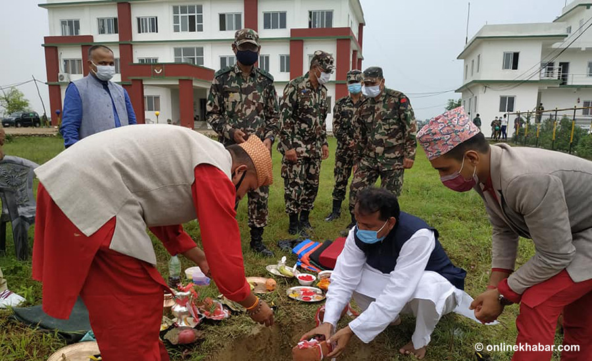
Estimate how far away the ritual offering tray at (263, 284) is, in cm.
341.6
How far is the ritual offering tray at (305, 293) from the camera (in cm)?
334.4
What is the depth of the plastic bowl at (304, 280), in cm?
354.7
